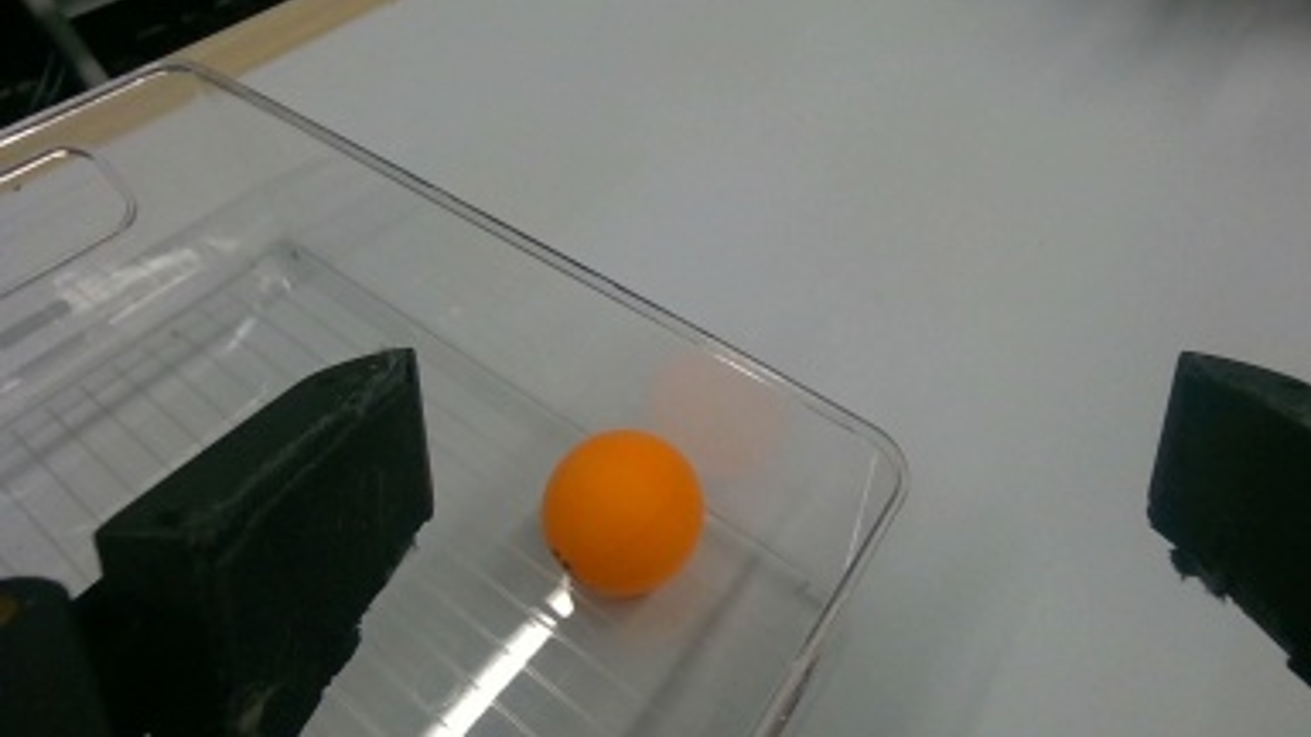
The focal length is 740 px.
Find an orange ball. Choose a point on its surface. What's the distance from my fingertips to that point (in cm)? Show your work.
Where the fingertips would meet: pixel (791, 370), depth ~ 11.2 cm
Orange ball: pixel (626, 496), depth ~ 17.2 cm
Forward = object depth - fingertip depth = 17.2 - 11.2 = 6.0 cm
Right of the fingertips ~ -3.2 cm
Down from the fingertips ~ 3.3 cm
Distance = sqrt(forward**2 + right**2 + down**2) = sqrt(6.0**2 + (-3.2)**2 + 3.3**2) = 7.6 cm
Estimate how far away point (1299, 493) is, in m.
0.07
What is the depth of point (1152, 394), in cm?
23.9
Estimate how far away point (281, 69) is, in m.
0.37
